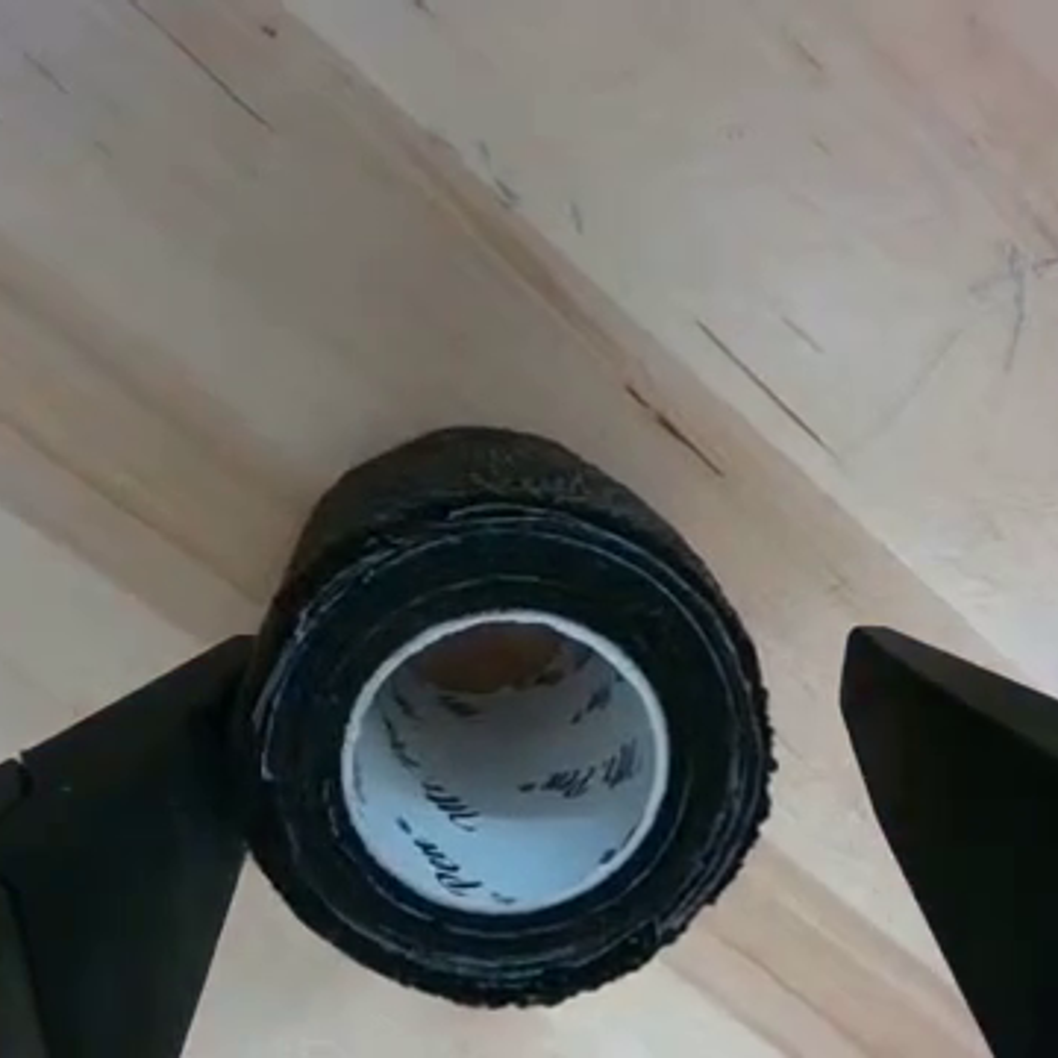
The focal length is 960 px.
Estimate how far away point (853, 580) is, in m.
0.139
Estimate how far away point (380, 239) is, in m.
0.124
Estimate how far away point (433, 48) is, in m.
0.119
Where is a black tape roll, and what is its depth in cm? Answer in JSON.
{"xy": [474, 527], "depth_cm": 8.1}
